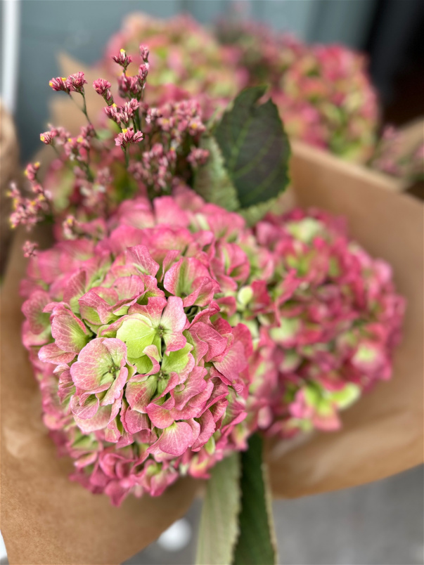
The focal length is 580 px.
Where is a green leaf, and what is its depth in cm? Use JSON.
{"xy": [254, 148], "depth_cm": 40.3}
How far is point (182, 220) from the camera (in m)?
0.352
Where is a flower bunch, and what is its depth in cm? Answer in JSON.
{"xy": [142, 346], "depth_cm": 30.4}
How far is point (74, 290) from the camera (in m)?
0.321
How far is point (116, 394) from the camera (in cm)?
29.4
